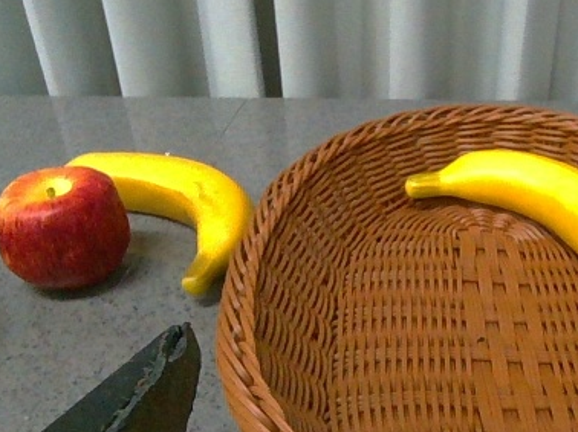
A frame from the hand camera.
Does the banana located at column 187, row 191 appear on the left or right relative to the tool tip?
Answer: left
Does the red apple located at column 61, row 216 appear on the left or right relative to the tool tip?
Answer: left
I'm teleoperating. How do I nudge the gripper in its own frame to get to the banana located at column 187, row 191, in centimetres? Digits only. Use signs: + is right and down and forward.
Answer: [-13.1, 12.2, 26.6]
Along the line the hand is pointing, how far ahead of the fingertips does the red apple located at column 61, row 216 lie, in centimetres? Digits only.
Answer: 20.6
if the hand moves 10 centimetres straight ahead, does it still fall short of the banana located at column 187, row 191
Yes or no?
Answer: yes
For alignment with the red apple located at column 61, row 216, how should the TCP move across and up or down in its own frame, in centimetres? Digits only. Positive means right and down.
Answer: [-18.1, 10.4]
